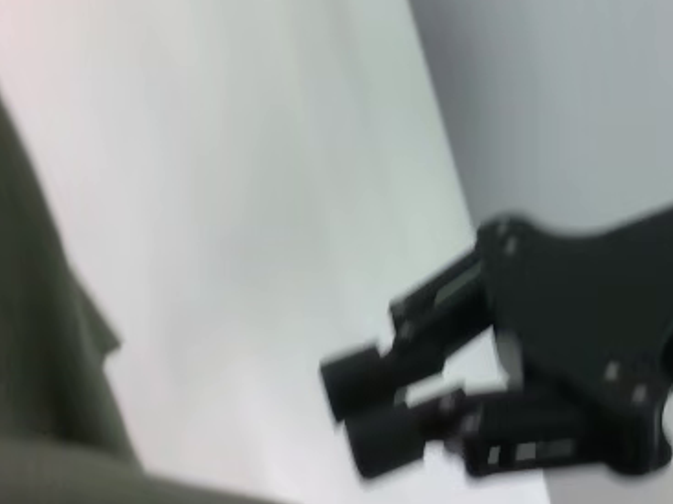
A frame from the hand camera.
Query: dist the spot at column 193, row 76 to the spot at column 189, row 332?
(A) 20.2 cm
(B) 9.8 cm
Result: (B)
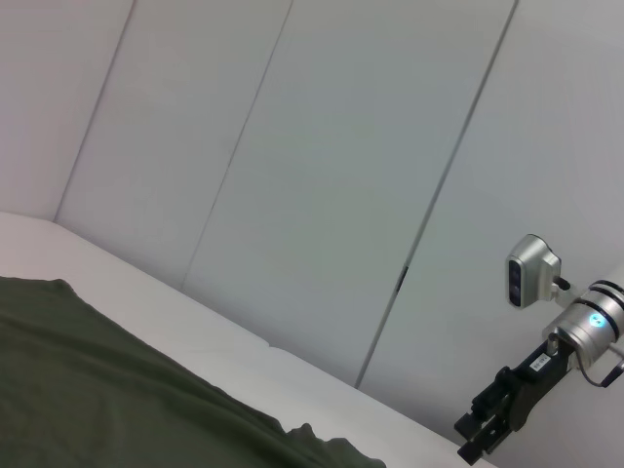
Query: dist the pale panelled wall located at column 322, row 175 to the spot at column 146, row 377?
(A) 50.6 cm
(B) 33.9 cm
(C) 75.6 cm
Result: (A)
